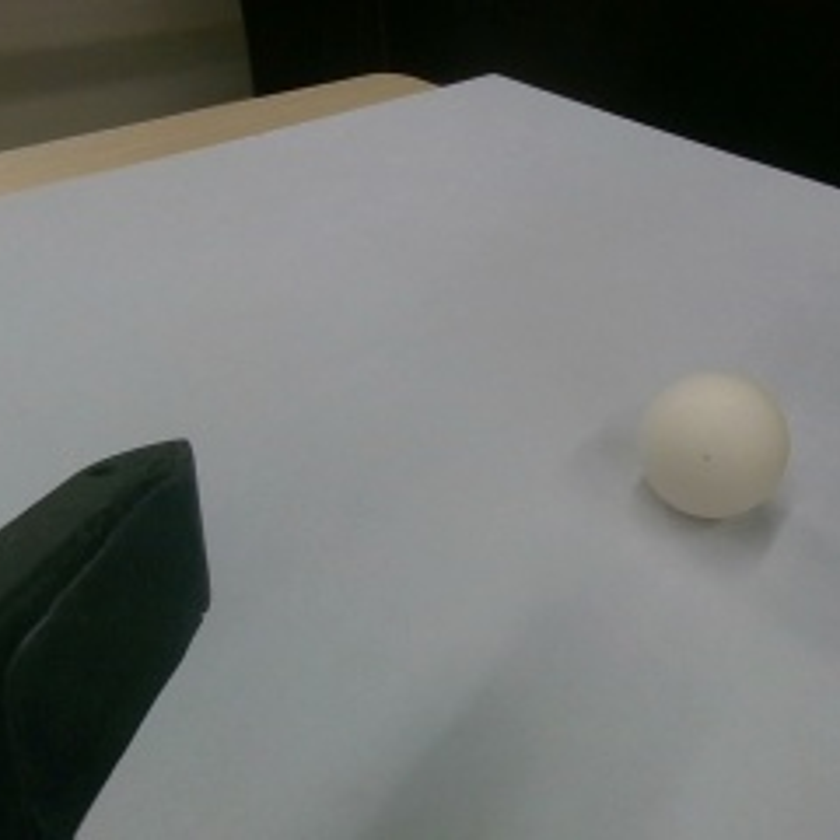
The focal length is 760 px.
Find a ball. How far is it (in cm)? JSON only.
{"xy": [715, 442], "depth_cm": 19.4}
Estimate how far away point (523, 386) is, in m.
0.26
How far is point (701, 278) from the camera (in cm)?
33.1
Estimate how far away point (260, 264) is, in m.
0.30
